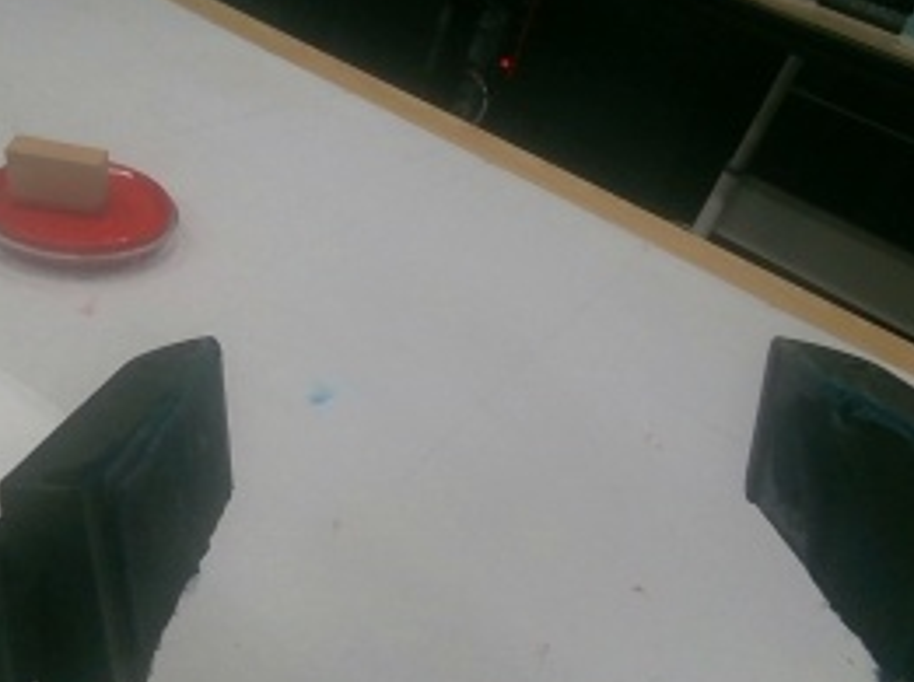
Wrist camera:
To grasp the small wooden block, the gripper must open about 2.5 centimeters.
Measured along its longest side, the small wooden block is about 3.6 centimeters.
A straight line from the red ink dish near (50, 236) to the small wooden block near (57, 169) would be 2.7 centimeters long.
